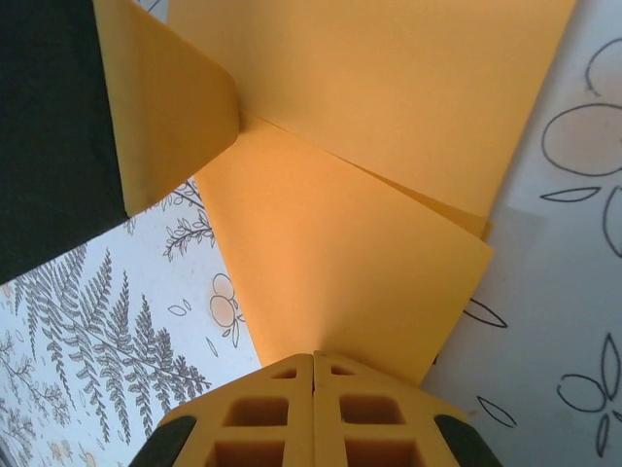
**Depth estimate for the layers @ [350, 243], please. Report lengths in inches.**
Roughly 3.4in from the viewpoint.

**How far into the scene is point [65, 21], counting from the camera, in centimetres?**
5.5cm or so.

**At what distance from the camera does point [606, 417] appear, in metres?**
0.063m or so.

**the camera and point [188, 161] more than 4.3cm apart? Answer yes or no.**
yes

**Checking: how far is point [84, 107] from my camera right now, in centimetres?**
Point [84, 107] sits about 5.9cm away.

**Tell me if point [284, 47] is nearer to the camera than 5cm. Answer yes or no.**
no

